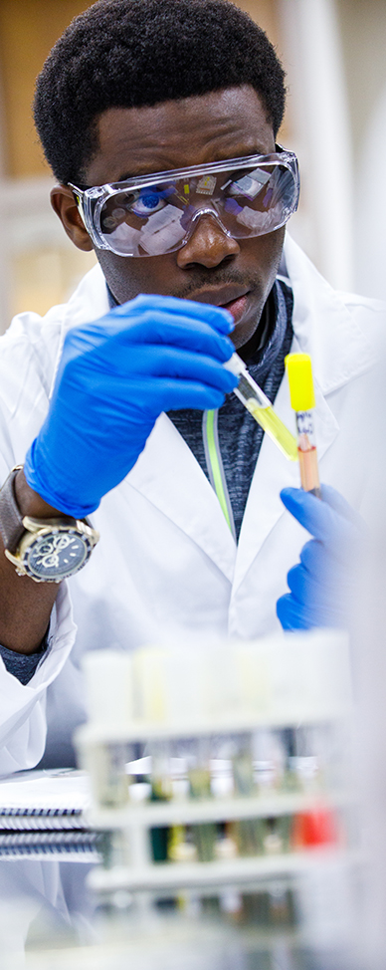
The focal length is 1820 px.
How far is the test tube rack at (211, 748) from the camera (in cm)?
78.4
